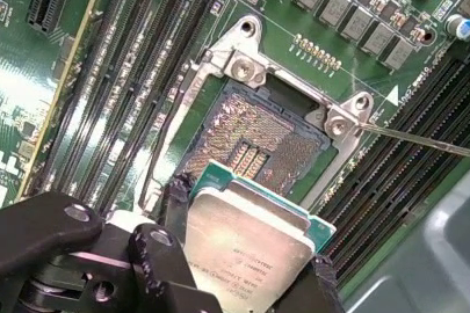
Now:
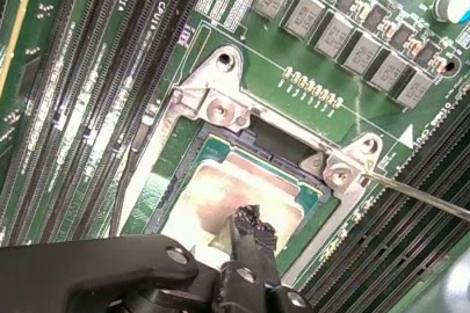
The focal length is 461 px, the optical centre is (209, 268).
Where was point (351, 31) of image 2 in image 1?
[349, 5]
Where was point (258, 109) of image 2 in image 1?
[273, 68]
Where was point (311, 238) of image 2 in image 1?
[313, 183]
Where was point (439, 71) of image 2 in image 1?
[419, 40]
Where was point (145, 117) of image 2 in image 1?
[180, 75]
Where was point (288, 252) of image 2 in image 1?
[293, 195]
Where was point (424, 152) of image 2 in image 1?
[407, 109]
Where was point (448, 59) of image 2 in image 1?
[426, 30]
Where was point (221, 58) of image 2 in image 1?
[244, 26]
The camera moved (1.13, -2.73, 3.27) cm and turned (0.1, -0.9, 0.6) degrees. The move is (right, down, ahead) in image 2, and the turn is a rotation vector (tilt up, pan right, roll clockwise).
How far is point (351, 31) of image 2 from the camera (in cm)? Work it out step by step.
In image 1: (349, 5)
Lens distortion: small
Without the rotation = (349, 5) rotated by (-0.1, 0.9, -0.6) degrees = (354, 3)
Shift in y = 3 - 31 = -28 px
Pixels from centre = 3 - 268 = -265 px
Depth = (focal length · move down - pixels from centre · move ahead) / shift = (461 · (-2.73) - (-265) · 3.27) / (-28) = (-1258.53 - (-866.55)) / (-28) = -391.98 / (-28) = 14.0 cm
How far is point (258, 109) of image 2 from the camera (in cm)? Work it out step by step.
In image 1: (273, 68)
Lens distortion: small
Without the rotation = (273, 68) rotated by (-0.1, 0.9, -0.6) degrees = (278, 68)
Shift in y = 68 - 109 = -41 px
Pixels from centre = 68 - 268 = -200 px
Depth = (focal length · move down - pixels from centre · move ahead) / shift = (461 · (-2.73) - (-200) · 3.27) / (-41) = (-1258.53 - (-654)) / (-41) = -604.53 / (-41) = 14.7 cm
